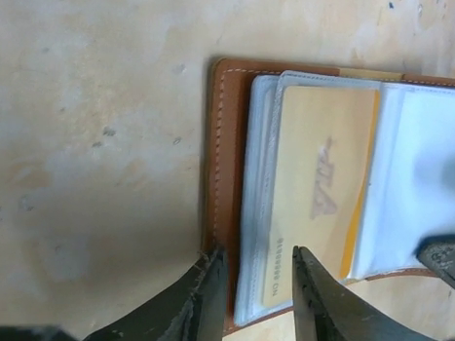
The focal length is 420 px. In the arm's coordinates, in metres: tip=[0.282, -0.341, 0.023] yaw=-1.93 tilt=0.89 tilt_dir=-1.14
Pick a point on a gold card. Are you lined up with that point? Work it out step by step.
Gold card: at (327, 115)
Going straight down, the gripper lands at: (242, 250)
Error right in the picture ≈ 0.037 m
Error up in the picture ≈ 0.048 m
Picture right, in the arm's axes = (cos(yaw), sin(yaw)) = (cos(-1.93), sin(-1.93)) = (-0.352, -0.936)
Picture up, in the arm's axes = (-sin(yaw), cos(yaw)) = (0.936, -0.352)
Move = error right · picture right + error up · picture up = 0.037 · (-0.352, -0.936) + 0.048 · (0.936, -0.352) = (0.032, -0.052) m
Target = tip + move = (0.282, -0.341) + (0.032, -0.052) = (0.314, -0.393) m
Length of the move = √(0.032² + (-0.052)²) = 0.061 m
Lined up (within 0.02 m)? 0.061 ≥ 0.02, so no
